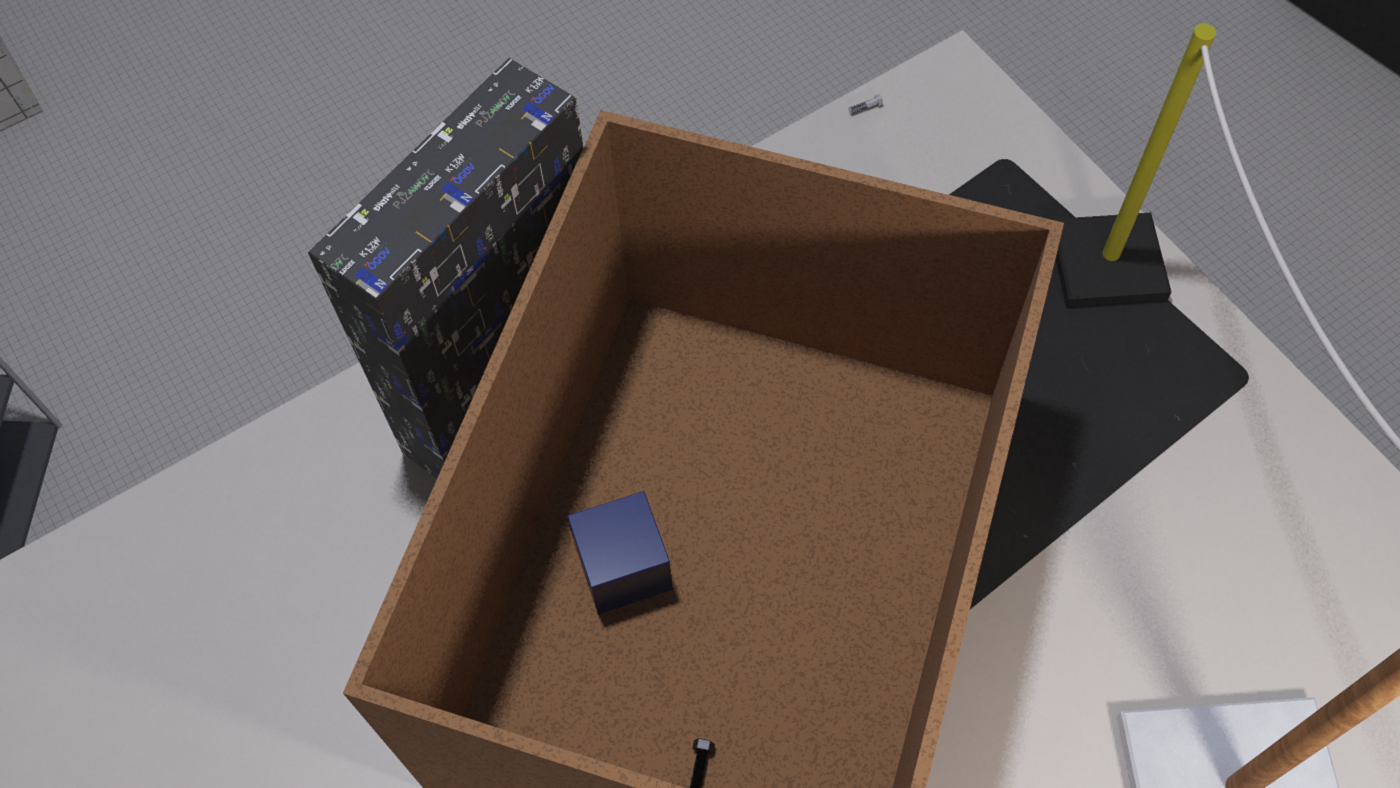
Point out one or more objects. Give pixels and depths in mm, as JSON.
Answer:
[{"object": "block", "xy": [621, 552], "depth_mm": 955}, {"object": "bolt", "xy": [866, 104], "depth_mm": 1191}]

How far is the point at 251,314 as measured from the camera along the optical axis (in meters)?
2.044

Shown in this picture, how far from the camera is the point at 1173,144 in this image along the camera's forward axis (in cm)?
215.1

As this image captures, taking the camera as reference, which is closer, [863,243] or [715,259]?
[863,243]

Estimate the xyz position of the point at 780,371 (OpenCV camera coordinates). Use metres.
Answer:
(0.060, -0.017, 1.079)

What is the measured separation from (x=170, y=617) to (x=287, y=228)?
1203 mm

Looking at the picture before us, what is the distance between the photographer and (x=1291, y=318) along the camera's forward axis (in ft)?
6.586

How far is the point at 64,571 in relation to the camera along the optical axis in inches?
40.13

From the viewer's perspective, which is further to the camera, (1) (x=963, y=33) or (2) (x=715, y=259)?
(1) (x=963, y=33)

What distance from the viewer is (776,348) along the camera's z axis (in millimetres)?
1088

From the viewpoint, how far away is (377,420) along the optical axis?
42.15 inches

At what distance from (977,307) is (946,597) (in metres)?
0.200

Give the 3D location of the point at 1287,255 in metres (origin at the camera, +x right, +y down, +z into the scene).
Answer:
(0.840, -0.198, 2.056)

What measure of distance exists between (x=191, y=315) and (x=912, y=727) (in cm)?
147.6

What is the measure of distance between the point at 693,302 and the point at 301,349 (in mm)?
1083

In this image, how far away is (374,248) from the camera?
820mm

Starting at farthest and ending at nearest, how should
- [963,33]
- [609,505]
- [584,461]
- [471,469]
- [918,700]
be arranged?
[963,33]
[584,461]
[609,505]
[918,700]
[471,469]

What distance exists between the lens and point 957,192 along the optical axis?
1.155m
